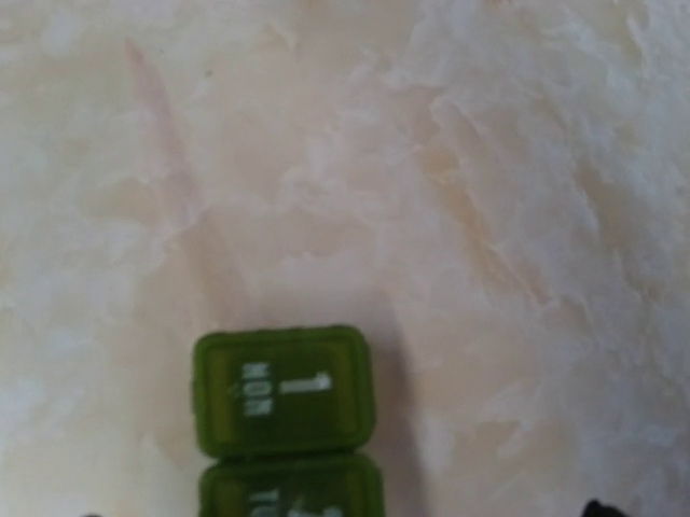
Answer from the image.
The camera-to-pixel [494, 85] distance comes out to 18 centimeters.
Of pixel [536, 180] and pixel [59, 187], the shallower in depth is pixel [59, 187].
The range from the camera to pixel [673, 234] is 18 centimeters.
